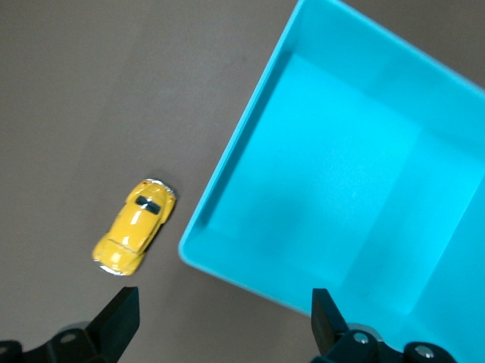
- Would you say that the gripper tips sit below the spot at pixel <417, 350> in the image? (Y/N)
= N
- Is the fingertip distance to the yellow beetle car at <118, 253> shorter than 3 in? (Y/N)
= N
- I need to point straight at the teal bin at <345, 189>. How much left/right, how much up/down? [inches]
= right 5.1, up 1.6
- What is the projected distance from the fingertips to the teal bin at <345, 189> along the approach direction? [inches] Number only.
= 7.3
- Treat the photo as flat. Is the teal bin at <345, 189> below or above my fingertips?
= above
